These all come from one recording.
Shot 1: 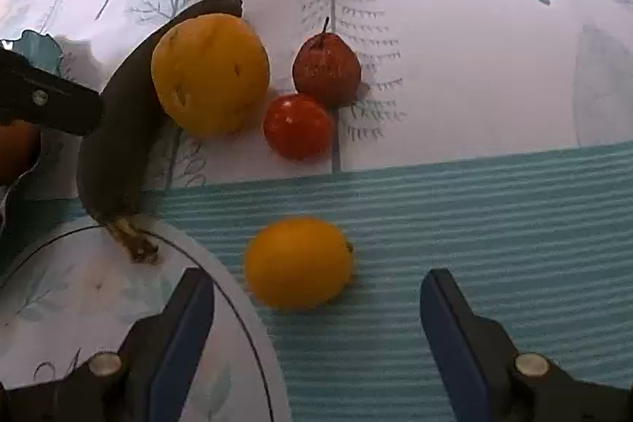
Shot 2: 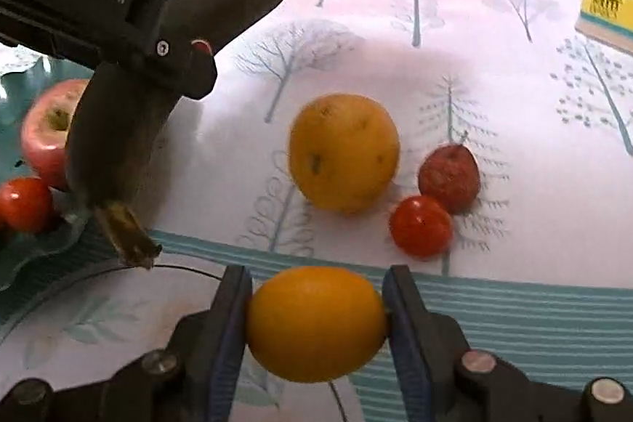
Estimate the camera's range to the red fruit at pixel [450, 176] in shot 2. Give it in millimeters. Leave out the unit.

193

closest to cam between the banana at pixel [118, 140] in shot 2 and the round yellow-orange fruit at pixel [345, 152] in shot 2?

banana

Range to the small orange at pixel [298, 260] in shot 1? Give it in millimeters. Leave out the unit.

136

